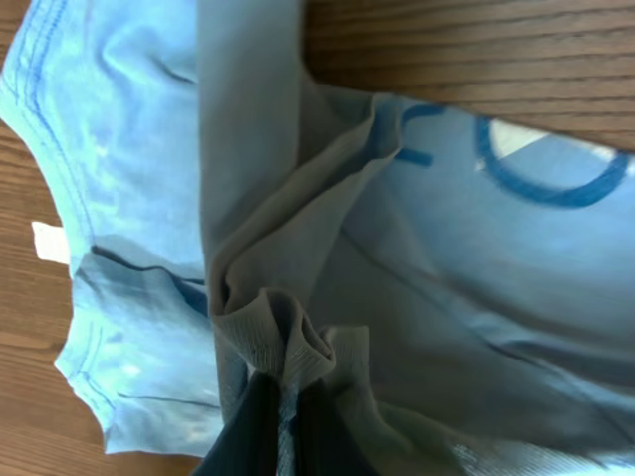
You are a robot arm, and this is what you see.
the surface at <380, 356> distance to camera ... 23.0 cm
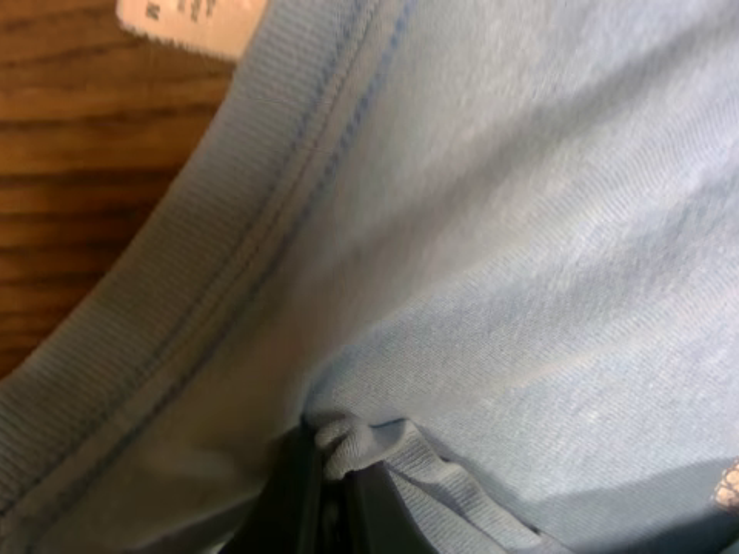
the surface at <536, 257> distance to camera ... 9.8 cm
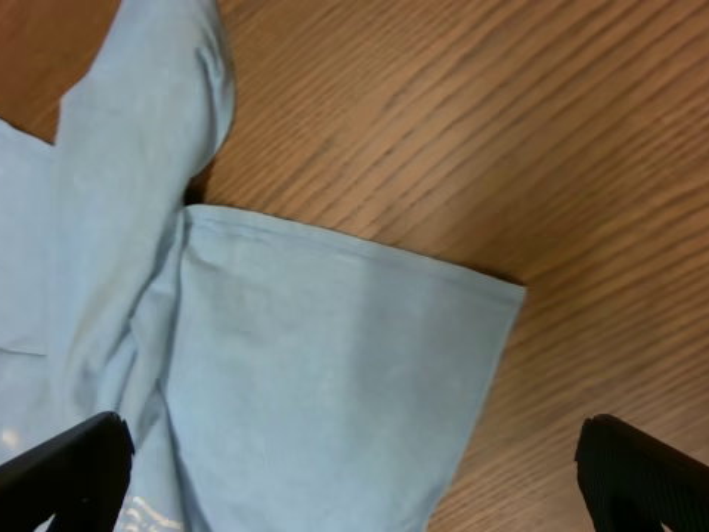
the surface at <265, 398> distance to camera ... 29.3 cm
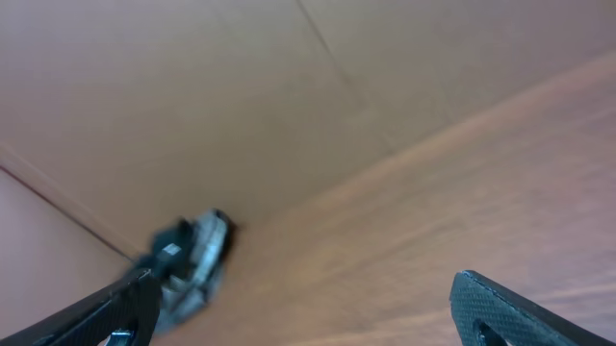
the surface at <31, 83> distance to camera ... 70.6 cm
